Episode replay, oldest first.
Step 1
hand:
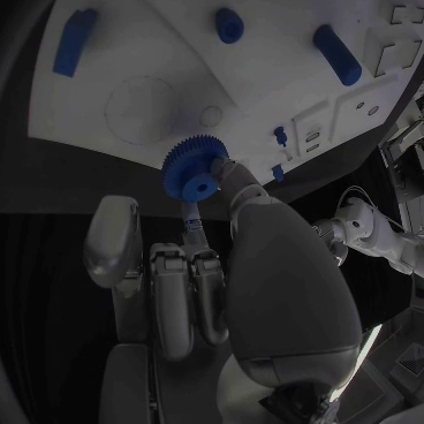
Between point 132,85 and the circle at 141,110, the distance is 2.1 centimeters.
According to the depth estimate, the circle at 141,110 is 11.3 centimeters from the camera.
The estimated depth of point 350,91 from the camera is 12.3 centimeters.
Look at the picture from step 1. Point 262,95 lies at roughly 12.2 centimeters from the camera.
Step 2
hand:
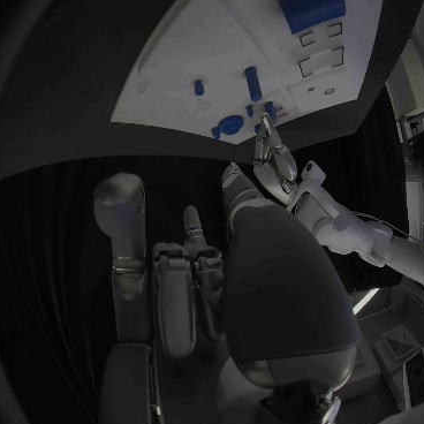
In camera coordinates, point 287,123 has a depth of 40.6 centimeters.
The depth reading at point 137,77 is 17.0 centimeters.
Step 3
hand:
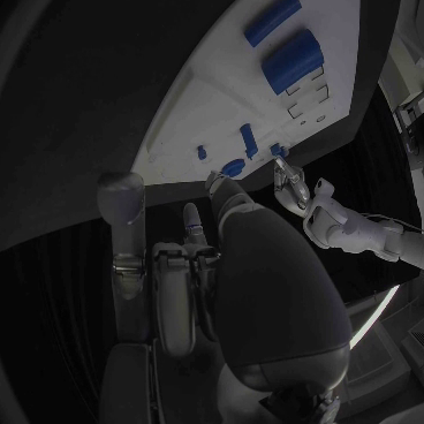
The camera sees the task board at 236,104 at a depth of 17.8 centimeters.
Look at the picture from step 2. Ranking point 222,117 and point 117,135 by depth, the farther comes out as point 222,117.
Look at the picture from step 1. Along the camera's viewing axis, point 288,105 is 14.7 centimeters out.
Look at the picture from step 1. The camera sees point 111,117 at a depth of 10.7 centimeters.
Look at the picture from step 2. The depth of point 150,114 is 25.2 centimeters.
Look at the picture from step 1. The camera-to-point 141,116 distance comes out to 11.8 centimeters.
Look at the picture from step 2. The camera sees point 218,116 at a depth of 31.9 centimeters.
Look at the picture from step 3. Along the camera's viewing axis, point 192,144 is 22.7 centimeters out.
